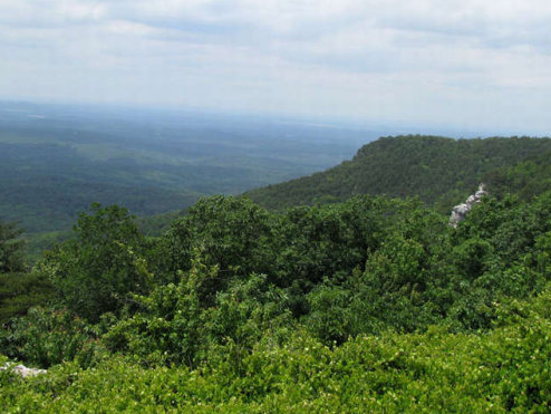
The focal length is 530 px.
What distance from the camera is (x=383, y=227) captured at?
69.7 ft

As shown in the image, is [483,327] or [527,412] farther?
[483,327]

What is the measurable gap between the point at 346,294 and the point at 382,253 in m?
3.32

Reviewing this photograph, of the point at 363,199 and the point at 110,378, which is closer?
the point at 110,378

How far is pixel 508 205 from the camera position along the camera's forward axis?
75.5ft

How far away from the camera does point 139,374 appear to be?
830 centimetres

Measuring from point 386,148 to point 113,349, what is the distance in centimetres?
6495

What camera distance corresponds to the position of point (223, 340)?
34.1ft

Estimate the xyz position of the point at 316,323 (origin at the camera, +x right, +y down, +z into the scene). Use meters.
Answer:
(0.84, 2.46, 11.71)

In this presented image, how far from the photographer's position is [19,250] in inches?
1294

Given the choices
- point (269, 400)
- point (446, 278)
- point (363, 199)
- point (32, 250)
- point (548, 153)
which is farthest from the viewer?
point (32, 250)

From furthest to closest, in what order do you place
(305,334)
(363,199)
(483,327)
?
(363,199)
(483,327)
(305,334)

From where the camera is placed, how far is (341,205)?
2152 cm

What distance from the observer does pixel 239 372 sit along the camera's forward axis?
8.40 metres

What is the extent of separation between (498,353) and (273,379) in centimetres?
317

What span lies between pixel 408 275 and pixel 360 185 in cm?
4825

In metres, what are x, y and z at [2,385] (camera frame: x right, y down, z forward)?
(-4.32, 2.82, 8.35)

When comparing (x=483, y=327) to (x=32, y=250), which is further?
(x=32, y=250)

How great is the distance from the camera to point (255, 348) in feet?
29.0

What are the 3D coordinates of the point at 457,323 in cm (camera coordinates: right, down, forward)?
(401, 255, 1244)

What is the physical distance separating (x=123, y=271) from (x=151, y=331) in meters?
6.41

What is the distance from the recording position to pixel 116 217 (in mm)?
18854

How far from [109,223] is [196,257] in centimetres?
453
